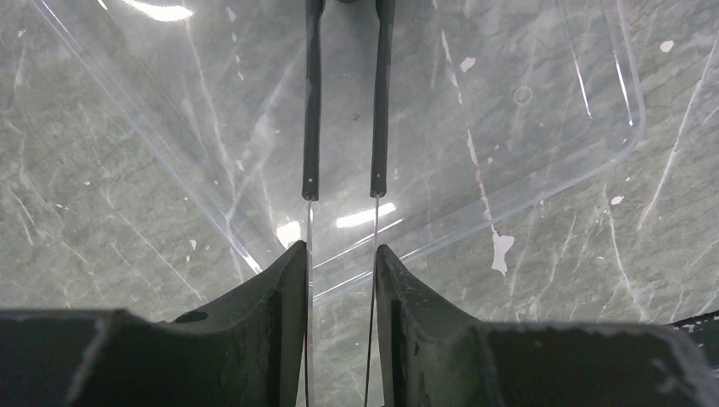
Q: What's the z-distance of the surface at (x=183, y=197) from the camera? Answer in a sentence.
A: Its depth is about 0.230m.
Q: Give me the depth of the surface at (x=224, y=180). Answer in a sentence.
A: It's 0.226m away.
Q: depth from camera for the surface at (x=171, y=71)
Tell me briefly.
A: 0.198m or so.
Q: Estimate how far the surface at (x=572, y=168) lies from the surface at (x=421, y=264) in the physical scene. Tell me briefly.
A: About 0.116m.
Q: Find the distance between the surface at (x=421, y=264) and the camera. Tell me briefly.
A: Approximately 0.260m.
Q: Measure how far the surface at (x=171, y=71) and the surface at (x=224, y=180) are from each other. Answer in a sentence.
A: They're about 0.067m apart.
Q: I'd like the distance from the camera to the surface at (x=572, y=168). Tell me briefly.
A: Looks like 0.233m.
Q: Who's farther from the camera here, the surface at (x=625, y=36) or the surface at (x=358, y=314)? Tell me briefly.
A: The surface at (x=358, y=314), I'd say.
